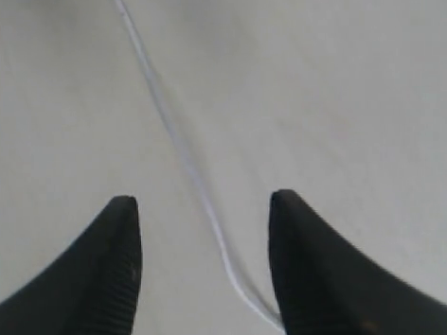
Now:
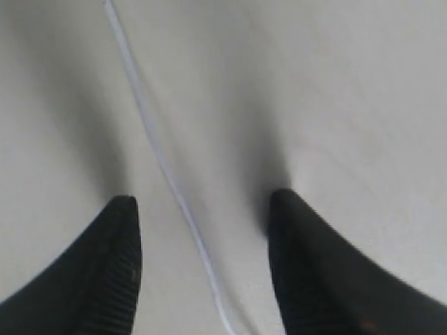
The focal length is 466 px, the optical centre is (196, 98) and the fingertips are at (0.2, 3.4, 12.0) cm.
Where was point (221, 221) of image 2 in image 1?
[226, 191]
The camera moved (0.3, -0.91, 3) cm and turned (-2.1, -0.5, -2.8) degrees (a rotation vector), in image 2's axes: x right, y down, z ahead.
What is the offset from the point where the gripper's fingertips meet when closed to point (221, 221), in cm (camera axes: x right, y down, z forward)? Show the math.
Same point in image 1: (226, 191)
Lens distortion: small
With the camera's turn undone = (226, 191) rotated by (2.1, 0.5, 2.8) degrees = (226, 175)
Shift in y = 175 − 221 = -46 px
Pixels from centre = 175 − 98 = 77 px
Depth = (focal length × move down − pixels from centre × move ahead) ÷ shift = (466 × (-0.91) − 77 × 3) ÷ (-46) = (-424.06 − 231) ÷ (-46) = -655.06 ÷ (-46) = 14.2 cm
Right of the camera = (x − centre x) × depth ÷ focal length = (221 − 196) × 14.2 ÷ 466 = 0.8 cm
Down from the camera = (y − centre y) × depth ÷ focal length = (221 − 98) × 14.2 ÷ 466 = 3.7 cm
From the fingertips = (right, down, depth) − fingertips = (0.8, 3.7, 14.2) − (0.2, 3.4, 12.0) = (0.6, 0.3, 2.2) cm
Would closing now pinch that exact spot? no
